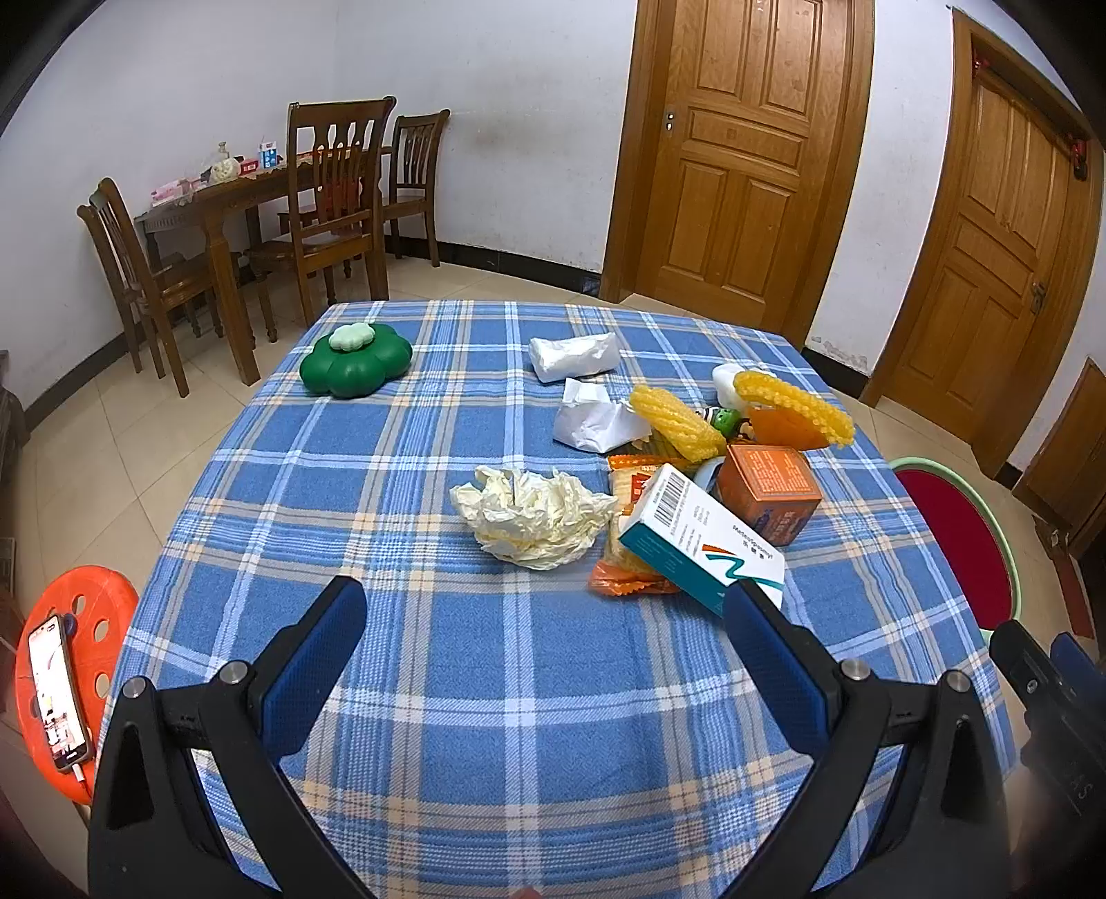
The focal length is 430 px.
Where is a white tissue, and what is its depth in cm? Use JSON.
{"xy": [536, 523], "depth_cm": 19.4}
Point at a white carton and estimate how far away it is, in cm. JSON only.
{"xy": [677, 525], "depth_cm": 18.4}
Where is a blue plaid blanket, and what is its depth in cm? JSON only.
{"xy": [512, 728], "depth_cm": 15.1}
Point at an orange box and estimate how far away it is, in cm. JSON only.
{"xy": [766, 485], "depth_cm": 20.7}
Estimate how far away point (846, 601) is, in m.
0.199
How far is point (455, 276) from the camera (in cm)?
205.1
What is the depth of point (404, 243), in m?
2.236
